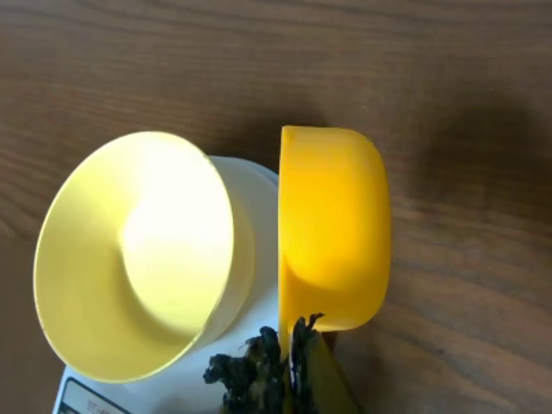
nearer to lens (the spot at <295, 276> / the single bowl at pixel <134, 257>): the spot at <295, 276>
nearer to lens (the spot at <354, 47> / the spot at <526, 87>): the spot at <526, 87>
the spot at <521, 33> distance from viewpoint: 0.245 m
viewer distance to the spot at <451, 163>: 0.241 m
